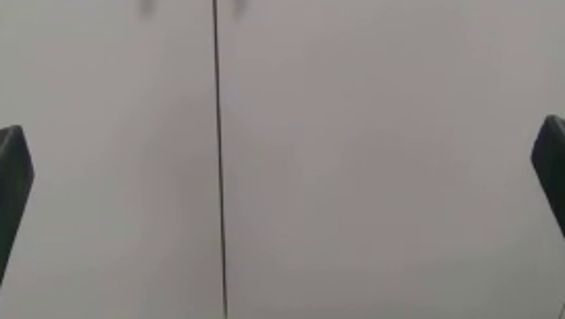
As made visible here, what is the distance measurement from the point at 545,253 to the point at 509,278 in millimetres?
48

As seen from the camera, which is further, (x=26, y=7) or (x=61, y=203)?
(x=61, y=203)

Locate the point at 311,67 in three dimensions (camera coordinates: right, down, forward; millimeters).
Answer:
(24, -81, 607)

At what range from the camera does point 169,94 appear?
61.3 cm

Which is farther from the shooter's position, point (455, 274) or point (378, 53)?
point (455, 274)

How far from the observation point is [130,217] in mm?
691

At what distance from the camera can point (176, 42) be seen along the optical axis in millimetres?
585

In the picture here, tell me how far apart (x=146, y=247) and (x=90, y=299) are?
0.339ft

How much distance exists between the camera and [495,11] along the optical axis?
58.9cm

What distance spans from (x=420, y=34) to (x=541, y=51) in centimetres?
11.0

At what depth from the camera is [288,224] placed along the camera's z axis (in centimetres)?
71.0

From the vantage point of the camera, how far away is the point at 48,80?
0.595m

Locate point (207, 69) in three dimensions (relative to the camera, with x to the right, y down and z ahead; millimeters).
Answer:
(-68, -79, 601)

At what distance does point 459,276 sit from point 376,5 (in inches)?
13.44

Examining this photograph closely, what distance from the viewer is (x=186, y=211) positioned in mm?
691

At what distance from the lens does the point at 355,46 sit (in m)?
0.599

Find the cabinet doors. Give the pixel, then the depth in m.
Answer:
(228,1), 0.568 m
